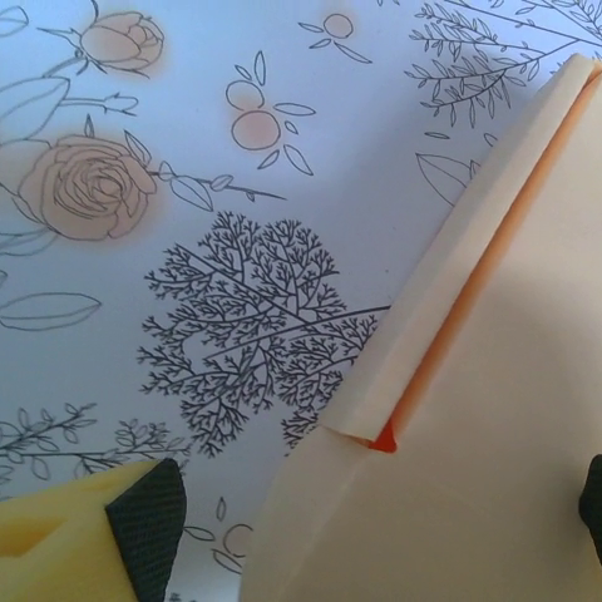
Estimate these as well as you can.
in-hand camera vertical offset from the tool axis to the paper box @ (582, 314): 2.1 cm up
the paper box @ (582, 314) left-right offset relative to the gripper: 4.5 cm to the right
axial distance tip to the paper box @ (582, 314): 2.8 cm
